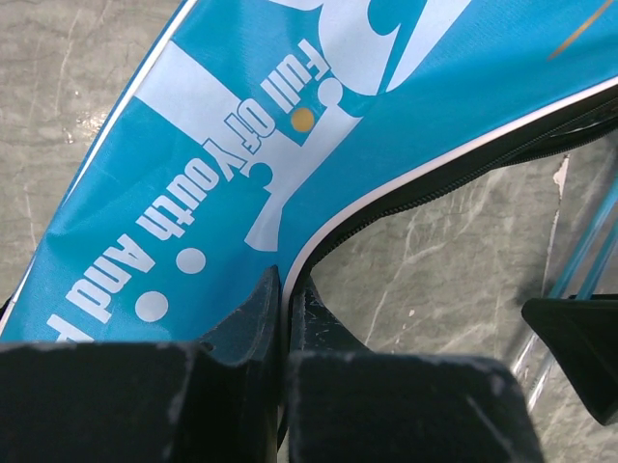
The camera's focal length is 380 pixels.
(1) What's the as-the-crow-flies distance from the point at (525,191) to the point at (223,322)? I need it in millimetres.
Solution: 231 mm
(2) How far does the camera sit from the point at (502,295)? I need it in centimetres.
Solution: 26.0 cm
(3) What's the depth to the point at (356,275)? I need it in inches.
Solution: 9.1 in
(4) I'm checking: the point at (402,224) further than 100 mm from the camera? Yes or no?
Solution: yes
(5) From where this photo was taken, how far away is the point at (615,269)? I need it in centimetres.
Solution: 27.7 cm
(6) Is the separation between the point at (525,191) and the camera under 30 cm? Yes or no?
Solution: yes
